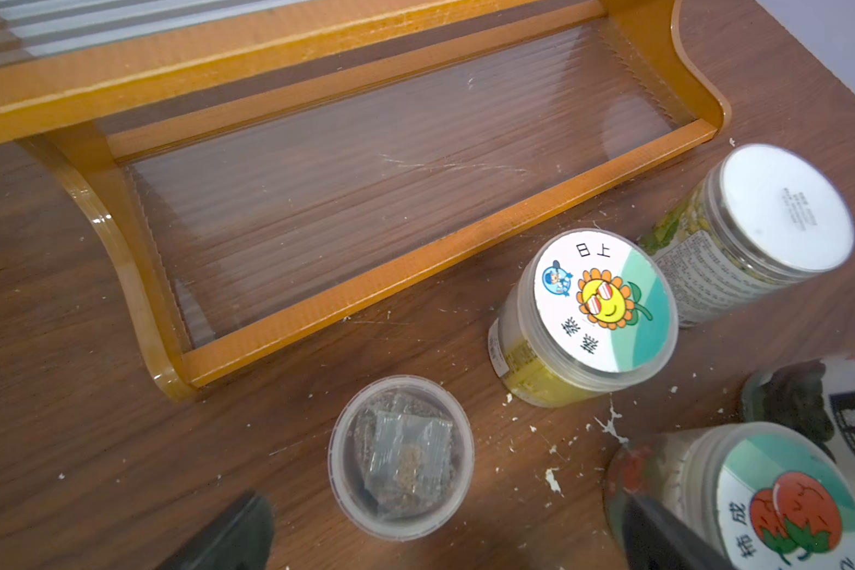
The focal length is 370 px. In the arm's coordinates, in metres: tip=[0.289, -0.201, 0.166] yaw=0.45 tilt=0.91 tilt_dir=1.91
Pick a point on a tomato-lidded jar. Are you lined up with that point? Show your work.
Tomato-lidded jar: pixel (793, 510)
Where the gripper would land if lowered straight down: (416, 488)
Offset right in the image ≈ 0.169 m
Offset up in the image ≈ -0.009 m
Image right, in the arm's axes = (cos(yaw), sin(yaw)) = (cos(0.45), sin(0.45)) = (0.900, 0.435)
Image up, in the arm's axes = (-sin(yaw), cos(yaw)) = (-0.435, 0.900)
Move = offset right * image right + offset up * image up = 0.169 * (0.900, 0.435) + (-0.009) * (-0.435, 0.900) = (0.156, 0.065) m
Goal = tip + move = (0.289, -0.201) + (0.156, 0.065) = (0.445, -0.136) m
Length of the move = sqrt(0.156^2 + 0.065^2) = 0.169 m
Lined up (within 0.02 m)? 0.169 >= 0.02, so no
